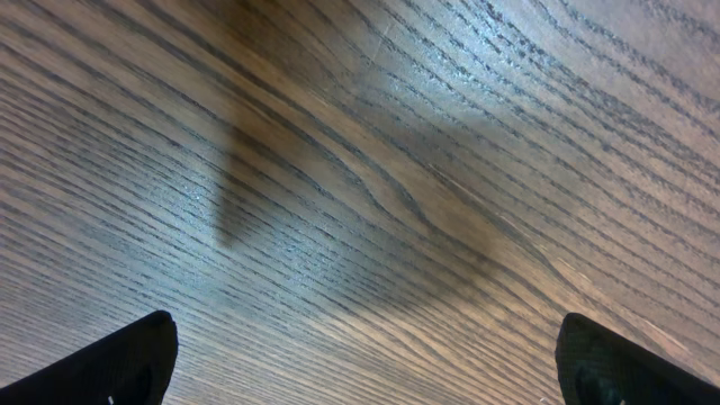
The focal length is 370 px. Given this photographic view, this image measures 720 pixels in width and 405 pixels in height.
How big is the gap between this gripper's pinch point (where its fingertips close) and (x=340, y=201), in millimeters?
37

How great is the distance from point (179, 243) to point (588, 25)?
127 mm

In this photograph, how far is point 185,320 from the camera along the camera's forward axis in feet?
0.420

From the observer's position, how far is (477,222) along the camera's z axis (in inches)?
4.46

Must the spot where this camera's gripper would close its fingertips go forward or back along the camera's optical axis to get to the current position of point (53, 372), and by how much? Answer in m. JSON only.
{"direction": "back", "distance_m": 0.034}

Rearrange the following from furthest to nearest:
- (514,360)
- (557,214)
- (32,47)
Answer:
(514,360), (557,214), (32,47)

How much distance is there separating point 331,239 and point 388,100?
0.046 metres

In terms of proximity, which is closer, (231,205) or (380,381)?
(231,205)

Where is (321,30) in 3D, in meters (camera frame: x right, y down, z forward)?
(-0.010, -0.041, 0.086)

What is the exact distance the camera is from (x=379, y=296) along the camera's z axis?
12.6cm

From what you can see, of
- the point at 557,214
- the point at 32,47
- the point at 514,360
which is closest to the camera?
the point at 32,47

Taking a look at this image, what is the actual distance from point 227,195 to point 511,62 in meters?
0.084

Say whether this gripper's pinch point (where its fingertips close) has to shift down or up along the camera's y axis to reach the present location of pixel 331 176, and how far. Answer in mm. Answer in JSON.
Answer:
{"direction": "up", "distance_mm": 41}

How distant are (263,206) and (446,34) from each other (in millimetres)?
67

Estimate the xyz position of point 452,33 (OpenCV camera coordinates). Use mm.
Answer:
(22, -41, 87)

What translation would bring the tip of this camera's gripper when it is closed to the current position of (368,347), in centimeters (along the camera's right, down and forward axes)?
(0.3, 2.1, 4.3)

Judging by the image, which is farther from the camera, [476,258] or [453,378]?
[453,378]

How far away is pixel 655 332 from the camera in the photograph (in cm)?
14.1

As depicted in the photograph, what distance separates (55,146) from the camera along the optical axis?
96 millimetres

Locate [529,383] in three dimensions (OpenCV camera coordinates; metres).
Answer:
(0.071, 0.076, 0.153)

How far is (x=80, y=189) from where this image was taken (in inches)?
4.03

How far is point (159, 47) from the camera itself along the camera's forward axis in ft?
0.281

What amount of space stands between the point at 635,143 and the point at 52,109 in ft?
0.514

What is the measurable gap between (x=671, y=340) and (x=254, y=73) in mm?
182

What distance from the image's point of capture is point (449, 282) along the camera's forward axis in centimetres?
12.4

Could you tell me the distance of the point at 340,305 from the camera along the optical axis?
128 millimetres

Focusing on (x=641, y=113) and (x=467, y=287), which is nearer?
(x=641, y=113)
